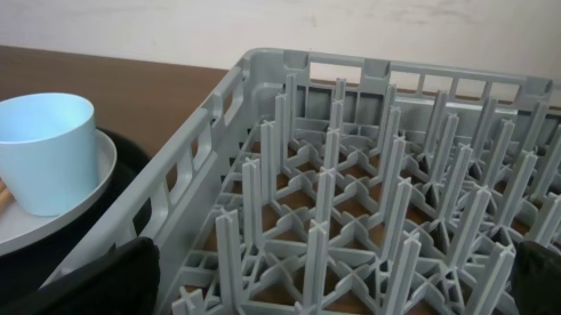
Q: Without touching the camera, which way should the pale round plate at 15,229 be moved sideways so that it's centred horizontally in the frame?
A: Right.
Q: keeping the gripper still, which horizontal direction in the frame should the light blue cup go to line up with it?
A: Right.
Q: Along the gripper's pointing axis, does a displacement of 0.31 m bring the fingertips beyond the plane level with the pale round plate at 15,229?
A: Yes.
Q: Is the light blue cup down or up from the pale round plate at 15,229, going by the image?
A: Up.
